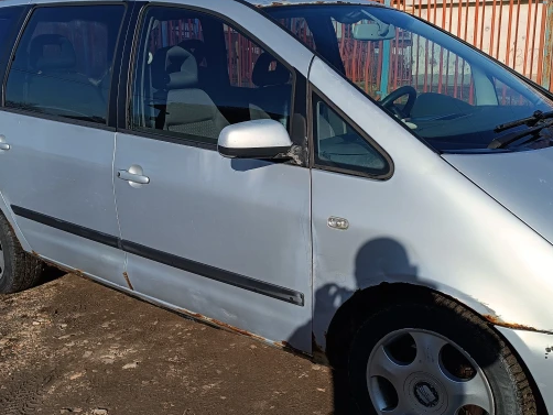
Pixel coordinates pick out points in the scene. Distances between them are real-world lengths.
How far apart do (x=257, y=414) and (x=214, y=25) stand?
5.72 feet

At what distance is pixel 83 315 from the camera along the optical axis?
412 centimetres

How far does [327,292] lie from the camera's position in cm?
254

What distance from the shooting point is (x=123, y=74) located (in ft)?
10.7

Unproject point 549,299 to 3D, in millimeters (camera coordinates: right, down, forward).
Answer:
(847, 287, 2023)

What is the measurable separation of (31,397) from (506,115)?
2.54 meters

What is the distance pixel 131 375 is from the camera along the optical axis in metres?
3.36

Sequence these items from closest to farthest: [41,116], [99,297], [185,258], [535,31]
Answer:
[185,258] → [41,116] → [99,297] → [535,31]

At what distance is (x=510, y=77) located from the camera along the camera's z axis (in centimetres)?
338

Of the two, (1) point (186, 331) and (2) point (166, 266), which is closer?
(2) point (166, 266)

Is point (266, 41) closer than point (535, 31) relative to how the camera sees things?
Yes

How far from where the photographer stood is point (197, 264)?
298 cm

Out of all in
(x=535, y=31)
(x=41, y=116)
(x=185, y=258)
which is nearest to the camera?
(x=185, y=258)

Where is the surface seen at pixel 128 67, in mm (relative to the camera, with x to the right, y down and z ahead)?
(-704, -668, 3238)

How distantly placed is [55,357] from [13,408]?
1.70ft

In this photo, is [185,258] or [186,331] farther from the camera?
[186,331]

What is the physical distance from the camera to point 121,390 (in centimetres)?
323

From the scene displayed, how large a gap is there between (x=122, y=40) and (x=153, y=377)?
65.2 inches

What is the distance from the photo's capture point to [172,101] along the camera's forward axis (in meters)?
3.11

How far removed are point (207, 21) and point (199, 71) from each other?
225 mm

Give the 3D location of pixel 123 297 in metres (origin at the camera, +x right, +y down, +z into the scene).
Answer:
(-0.98, 0.58, 4.38)

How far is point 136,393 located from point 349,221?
1462 mm

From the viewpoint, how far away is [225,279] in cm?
288
